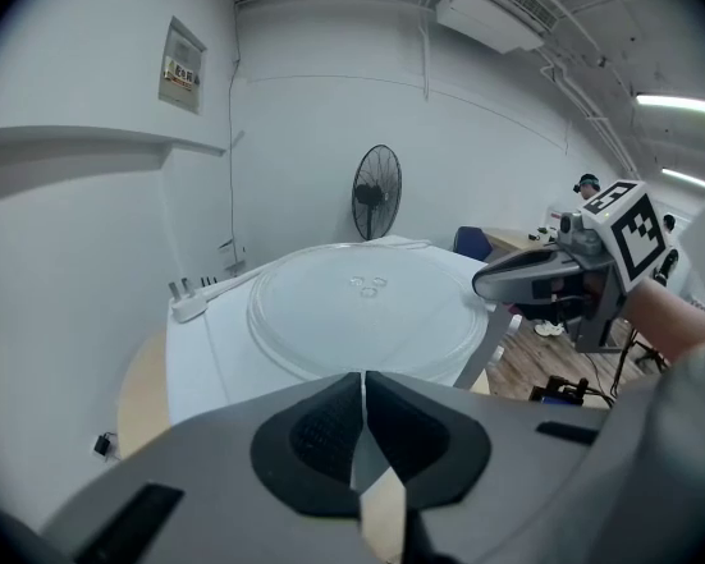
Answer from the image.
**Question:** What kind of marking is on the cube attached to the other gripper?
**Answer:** Black and white square marker patterns

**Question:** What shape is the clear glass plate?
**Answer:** Round

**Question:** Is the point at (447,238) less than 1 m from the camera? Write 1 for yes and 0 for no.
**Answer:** 0

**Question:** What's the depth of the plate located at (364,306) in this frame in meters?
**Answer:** The depth is 0.17 m.

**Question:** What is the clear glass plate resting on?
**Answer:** A flat white surface

